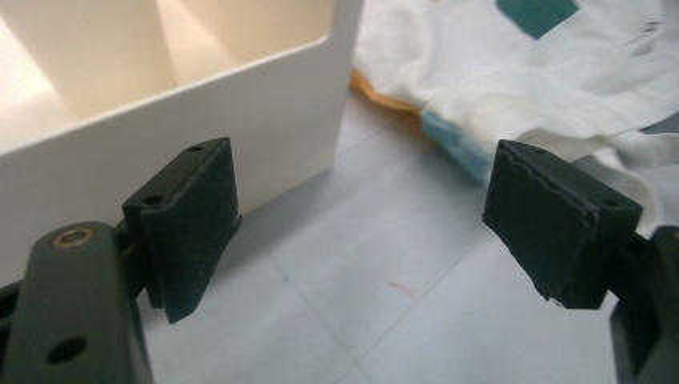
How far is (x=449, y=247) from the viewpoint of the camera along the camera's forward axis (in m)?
0.188

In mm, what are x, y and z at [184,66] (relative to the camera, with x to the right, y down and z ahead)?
(-107, -88, 240)

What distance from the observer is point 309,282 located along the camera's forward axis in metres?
0.168

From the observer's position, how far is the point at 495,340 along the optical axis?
16.3 centimetres

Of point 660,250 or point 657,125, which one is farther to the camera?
point 657,125

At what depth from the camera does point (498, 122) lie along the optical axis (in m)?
0.168

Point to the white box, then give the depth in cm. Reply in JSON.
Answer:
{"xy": [183, 120], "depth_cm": 12.0}

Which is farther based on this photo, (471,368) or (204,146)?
(471,368)

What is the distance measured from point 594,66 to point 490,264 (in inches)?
6.88

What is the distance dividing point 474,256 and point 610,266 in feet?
0.386

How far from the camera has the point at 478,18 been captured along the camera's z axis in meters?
0.241

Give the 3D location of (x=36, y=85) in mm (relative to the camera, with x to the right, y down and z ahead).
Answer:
(-186, -66, 212)

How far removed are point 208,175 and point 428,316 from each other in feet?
0.412

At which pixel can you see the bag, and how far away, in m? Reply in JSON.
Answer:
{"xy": [511, 88], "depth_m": 0.204}

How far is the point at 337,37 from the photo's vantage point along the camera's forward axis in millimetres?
137

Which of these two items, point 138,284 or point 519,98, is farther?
point 519,98

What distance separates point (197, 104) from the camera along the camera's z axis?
118 mm

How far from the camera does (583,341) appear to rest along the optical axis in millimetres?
168

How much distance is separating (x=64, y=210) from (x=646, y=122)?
30.5cm
